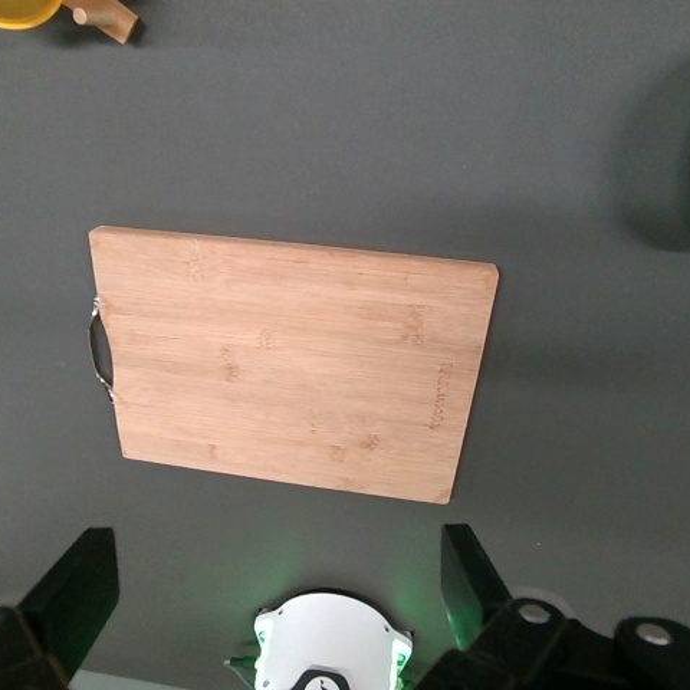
From the wrist camera's point of view, how high or low is the wooden cutting board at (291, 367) relative to the gripper's aim, in centimetres?
-> up by 2.0 centimeters
how far ahead along the gripper direction is the wooden cutting board
(1) 32.7 centimeters
(2) 67.0 centimeters
(3) 15.9 centimeters
-> (1) 32.7 centimeters
